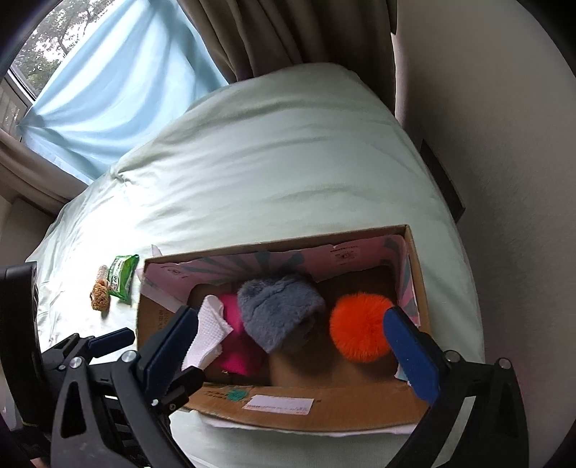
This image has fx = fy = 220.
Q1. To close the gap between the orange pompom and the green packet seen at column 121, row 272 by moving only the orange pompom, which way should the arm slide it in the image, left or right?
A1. Left

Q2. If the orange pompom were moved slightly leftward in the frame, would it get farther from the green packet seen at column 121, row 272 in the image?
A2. No

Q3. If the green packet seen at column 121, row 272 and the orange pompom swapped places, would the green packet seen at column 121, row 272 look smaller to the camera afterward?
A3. No

